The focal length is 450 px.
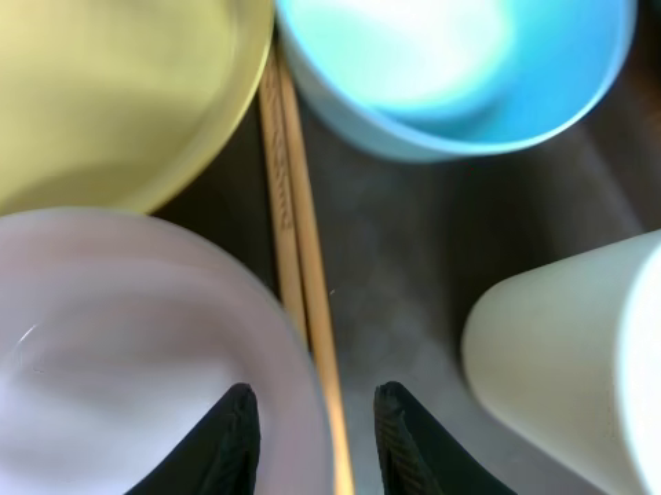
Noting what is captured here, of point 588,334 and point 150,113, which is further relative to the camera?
point 150,113

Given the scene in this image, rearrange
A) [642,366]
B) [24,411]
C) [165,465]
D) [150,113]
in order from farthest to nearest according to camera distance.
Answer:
[150,113]
[24,411]
[642,366]
[165,465]

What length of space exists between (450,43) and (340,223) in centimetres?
8.7

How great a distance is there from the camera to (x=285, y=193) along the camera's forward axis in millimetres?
155

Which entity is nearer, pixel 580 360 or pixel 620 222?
pixel 580 360

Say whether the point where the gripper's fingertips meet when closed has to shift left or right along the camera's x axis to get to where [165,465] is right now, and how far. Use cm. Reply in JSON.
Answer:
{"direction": "left", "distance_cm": 1.8}

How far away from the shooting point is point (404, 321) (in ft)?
0.55

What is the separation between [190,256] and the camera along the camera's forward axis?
0.375 feet

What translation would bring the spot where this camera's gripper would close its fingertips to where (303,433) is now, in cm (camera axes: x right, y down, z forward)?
(-0.2, 1.4, 1.9)

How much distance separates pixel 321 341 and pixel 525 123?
0.325ft

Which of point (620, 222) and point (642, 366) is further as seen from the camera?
point (620, 222)

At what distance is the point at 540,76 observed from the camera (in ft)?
0.52

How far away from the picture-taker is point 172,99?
0.15 metres

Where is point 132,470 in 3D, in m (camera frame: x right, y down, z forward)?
(-0.061, 0.069, 0.134)

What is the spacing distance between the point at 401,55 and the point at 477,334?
4.32 inches

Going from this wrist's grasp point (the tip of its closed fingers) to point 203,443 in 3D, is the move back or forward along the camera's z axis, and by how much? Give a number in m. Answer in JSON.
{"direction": "back", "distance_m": 0.029}

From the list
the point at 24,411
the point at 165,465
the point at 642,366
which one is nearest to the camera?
the point at 165,465

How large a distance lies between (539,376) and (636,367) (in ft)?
0.10

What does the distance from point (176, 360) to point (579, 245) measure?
0.531 ft

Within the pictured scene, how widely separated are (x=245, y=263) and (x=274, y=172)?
3.3 centimetres

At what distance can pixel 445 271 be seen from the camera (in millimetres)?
172

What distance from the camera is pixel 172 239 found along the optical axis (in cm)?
11.1

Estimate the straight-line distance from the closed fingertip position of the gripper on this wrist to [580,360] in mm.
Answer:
59

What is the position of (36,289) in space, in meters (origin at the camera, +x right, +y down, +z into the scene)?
(-0.080, 0.011, 0.118)

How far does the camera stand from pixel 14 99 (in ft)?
0.47

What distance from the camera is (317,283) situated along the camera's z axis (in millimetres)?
155

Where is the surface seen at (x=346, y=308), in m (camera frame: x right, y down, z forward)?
(0.006, 0.022, 0.162)
